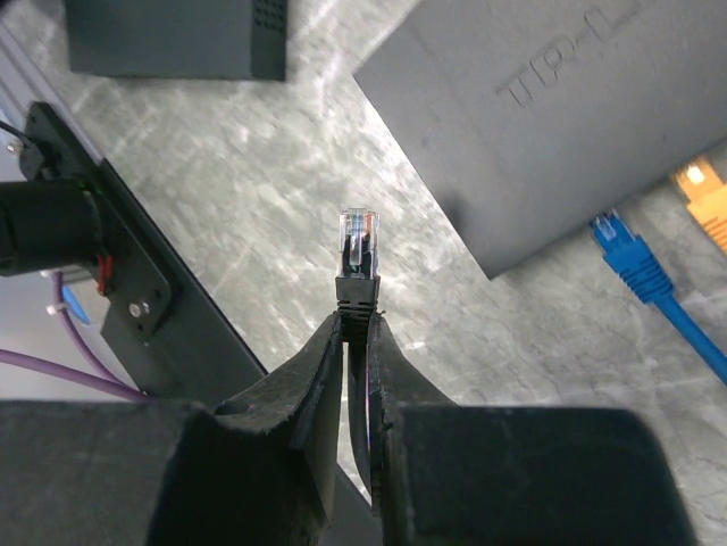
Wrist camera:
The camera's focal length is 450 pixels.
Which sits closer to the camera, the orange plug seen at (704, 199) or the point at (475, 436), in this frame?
the point at (475, 436)
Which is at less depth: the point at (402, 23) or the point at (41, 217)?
the point at (402, 23)
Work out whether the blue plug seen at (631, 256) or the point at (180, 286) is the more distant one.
the point at (180, 286)
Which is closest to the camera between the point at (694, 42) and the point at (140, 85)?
the point at (694, 42)
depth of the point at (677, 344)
about 163 mm
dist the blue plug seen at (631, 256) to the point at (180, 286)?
about 268 mm
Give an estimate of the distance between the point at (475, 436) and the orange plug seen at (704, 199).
about 145 mm
